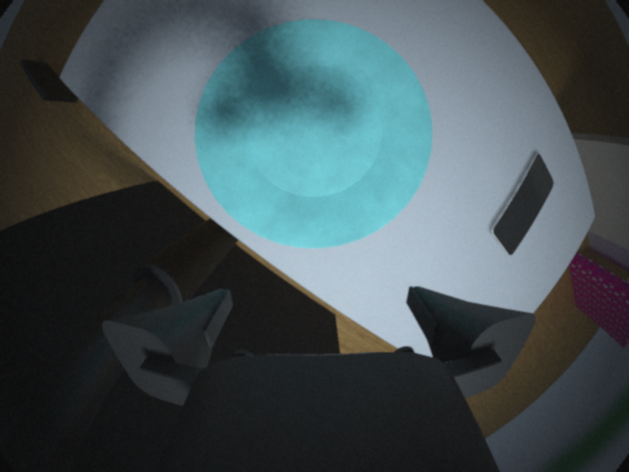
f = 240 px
Measured in the wrist cam image, the plate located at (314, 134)'s vertical distance from the end effector's aim line is 0.085 metres up.
Relative to the gripper, point (346, 186) is on the right.
To point right at the phone, the image-frame shift for the gripper is up.
The remaining forward travel before the fingers are even with the plate is 0.171 metres.
